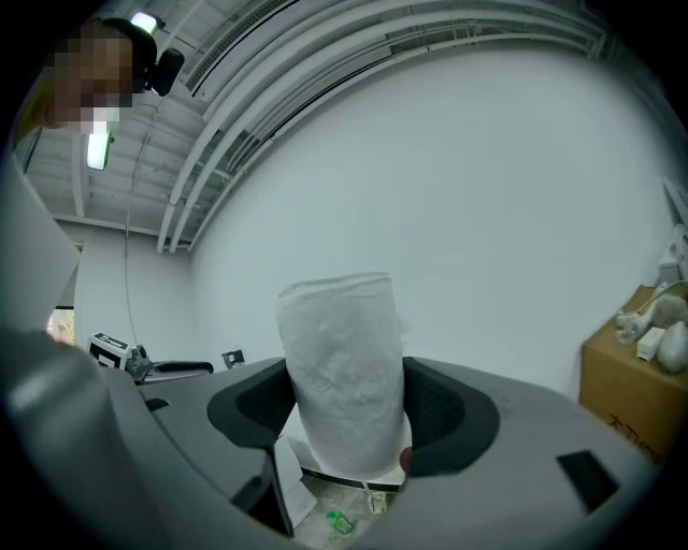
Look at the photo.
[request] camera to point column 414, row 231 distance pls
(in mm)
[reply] 592 mm
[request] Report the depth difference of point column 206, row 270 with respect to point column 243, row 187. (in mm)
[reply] 257 mm
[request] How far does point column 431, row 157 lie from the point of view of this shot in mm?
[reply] 563 mm
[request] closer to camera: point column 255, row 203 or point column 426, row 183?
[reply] point column 426, row 183
